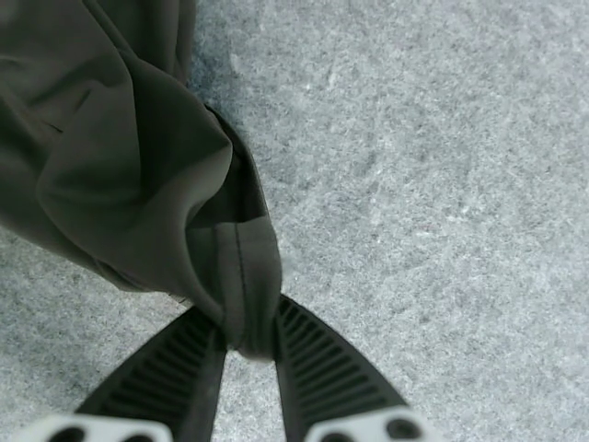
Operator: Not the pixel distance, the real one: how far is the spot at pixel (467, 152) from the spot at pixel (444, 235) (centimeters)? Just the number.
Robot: 4.9
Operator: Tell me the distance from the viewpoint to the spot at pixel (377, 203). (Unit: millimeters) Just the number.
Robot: 234
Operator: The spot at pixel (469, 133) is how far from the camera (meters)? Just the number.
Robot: 0.240
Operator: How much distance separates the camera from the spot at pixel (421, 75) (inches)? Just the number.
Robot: 9.2
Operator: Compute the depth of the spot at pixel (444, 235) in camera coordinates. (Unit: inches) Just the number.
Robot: 9.5
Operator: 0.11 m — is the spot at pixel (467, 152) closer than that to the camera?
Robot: No.
